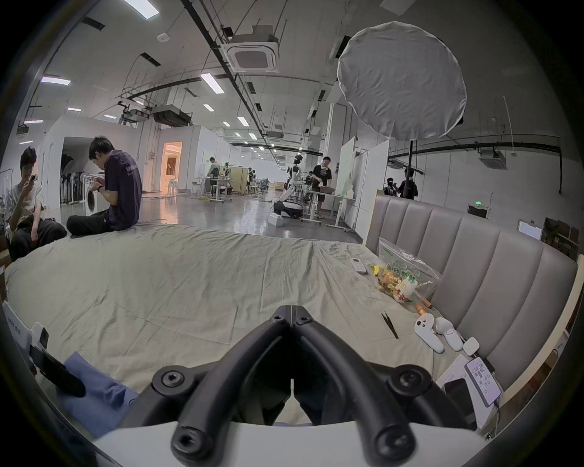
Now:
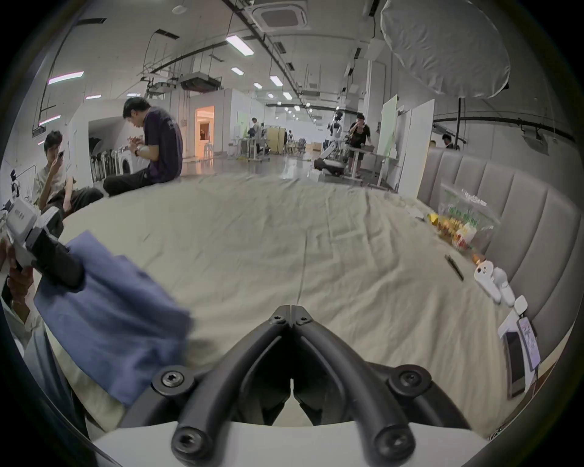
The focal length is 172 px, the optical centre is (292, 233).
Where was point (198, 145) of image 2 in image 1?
[163, 180]
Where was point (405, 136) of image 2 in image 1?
[361, 176]
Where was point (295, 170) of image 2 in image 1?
[256, 211]
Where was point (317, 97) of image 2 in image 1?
[281, 138]
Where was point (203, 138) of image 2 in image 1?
[169, 172]
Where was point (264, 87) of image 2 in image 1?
[231, 126]
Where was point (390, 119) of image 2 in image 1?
[348, 161]
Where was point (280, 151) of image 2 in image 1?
[243, 191]
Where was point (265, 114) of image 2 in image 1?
[231, 153]
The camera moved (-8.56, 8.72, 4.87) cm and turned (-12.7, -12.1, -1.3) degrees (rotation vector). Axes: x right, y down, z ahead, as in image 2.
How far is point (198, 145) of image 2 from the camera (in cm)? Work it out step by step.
In image 1: (163, 180)
Lens distortion: too large to triangulate
Estimated depth ≈ 584.4 cm
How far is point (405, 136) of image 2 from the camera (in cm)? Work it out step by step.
In image 1: (361, 176)
Lens distortion: too large to triangulate
Estimated depth ≈ 252.3 cm
